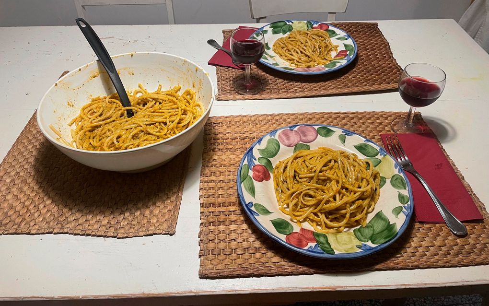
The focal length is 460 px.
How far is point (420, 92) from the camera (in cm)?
77.5
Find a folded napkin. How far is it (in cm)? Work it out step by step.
Location: (435, 180)
Edges: (407, 134), (459, 219)
Span in the image = √((459 - 407)² + (219 - 134)²) = 100 px
True span ≈ 16.0 cm
Depth = focal length · true span / span in the image = 460 · 16.0 / 100 = 73.6 cm
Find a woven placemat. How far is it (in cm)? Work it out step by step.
Location: (334, 82)
Edges: (218, 89), (394, 59)
Span in the image = √((394 - 218)² + (89 - 59)²) = 179 px
True span ≈ 37.7 cm
Depth = focal length · true span / span in the image = 460 · 37.7 / 179 = 96.9 cm
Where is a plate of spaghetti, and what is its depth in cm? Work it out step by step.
Location: (324, 191)
Edges: (238, 168), (411, 215)
Span in the image = √((411 - 238)² + (215 - 168)²) = 179 px
True span ≈ 26.7 cm
Depth = focal length · true span / span in the image = 460 · 26.7 / 179 = 68.6 cm
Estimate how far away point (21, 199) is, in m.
0.696
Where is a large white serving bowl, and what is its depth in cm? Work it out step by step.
Location: (101, 86)
Edges: (37, 122), (213, 88)
Span in the image = √((213 - 37)² + (122 - 88)²) = 179 px
True span ≈ 31.2 cm
Depth = focal length · true span / span in the image = 460 · 31.2 / 179 = 80.2 cm
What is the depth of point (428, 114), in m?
0.866
